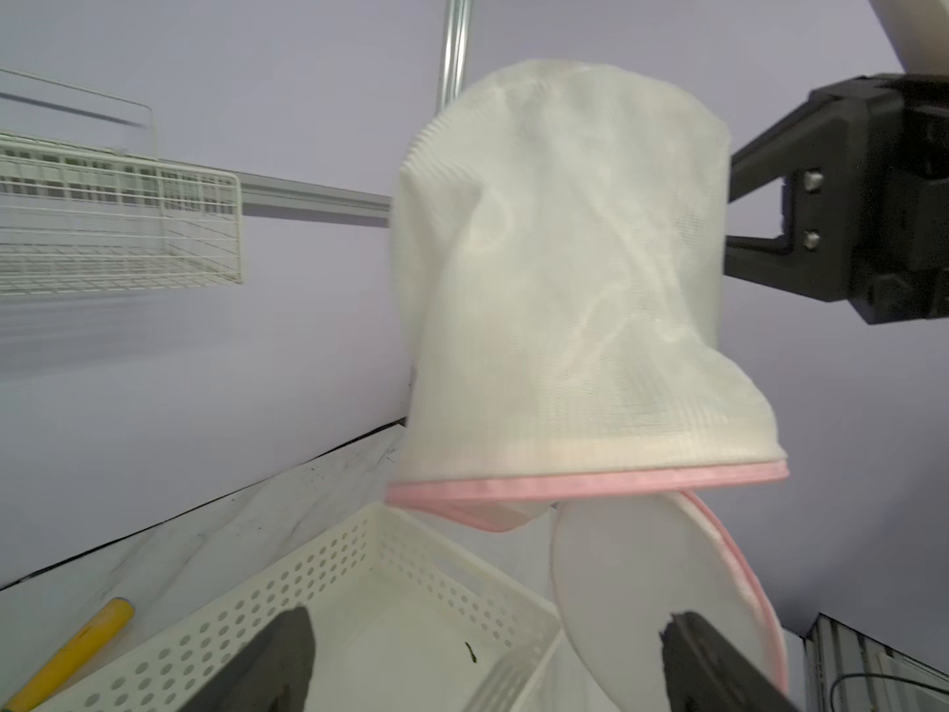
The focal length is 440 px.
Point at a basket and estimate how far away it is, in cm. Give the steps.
Pixel: (2, 214)
Edges: (58, 142), (58, 292)
Apparent span = 292 - 142 = 150 px
Physical span ≈ 12.2 cm
Distance from the camera = focal length · physical span / apparent span = 440 · 12.2 / 150 = 35.8 cm
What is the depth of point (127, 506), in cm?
51.1
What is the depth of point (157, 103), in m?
0.425
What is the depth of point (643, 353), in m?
0.135
